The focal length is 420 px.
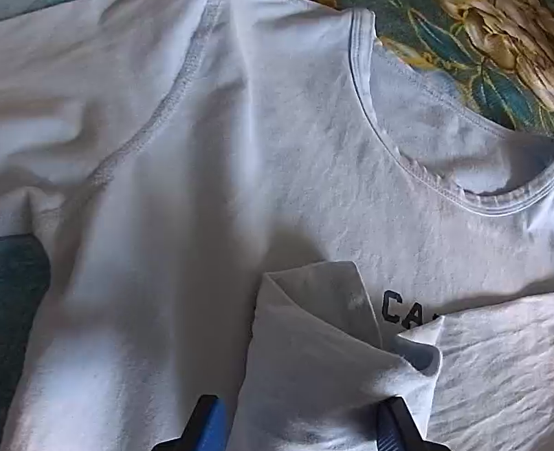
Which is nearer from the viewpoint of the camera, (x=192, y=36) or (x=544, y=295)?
(x=192, y=36)

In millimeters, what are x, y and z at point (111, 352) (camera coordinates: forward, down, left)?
(134, 42, 58)

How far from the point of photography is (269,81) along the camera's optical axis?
19.5 centimetres

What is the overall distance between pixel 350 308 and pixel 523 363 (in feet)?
0.396

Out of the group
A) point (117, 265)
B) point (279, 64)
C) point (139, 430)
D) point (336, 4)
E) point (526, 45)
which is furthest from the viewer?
point (526, 45)

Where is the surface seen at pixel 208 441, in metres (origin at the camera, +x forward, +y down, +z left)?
(0.093, 0.052, 0.017)

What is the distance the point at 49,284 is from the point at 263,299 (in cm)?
7.9

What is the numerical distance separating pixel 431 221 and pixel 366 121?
59mm

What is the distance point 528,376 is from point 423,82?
0.184 metres

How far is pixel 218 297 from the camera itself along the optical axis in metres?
0.159

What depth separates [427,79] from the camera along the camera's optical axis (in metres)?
0.249

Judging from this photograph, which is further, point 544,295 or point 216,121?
point 544,295

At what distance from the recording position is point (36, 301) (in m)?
0.135

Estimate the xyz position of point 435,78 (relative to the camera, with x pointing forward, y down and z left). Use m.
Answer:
(0.253, -0.100, -0.101)

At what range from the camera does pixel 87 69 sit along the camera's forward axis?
17.2 cm

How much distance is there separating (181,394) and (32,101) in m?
0.139

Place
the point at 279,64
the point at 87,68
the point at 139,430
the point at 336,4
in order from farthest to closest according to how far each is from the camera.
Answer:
the point at 336,4, the point at 279,64, the point at 87,68, the point at 139,430

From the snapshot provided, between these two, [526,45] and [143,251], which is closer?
[143,251]

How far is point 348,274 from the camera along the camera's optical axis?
160mm

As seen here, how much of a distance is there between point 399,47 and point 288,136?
12.1 centimetres

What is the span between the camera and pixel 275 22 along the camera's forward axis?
0.206 m

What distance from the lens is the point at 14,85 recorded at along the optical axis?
0.158 m

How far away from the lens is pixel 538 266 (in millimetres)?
224
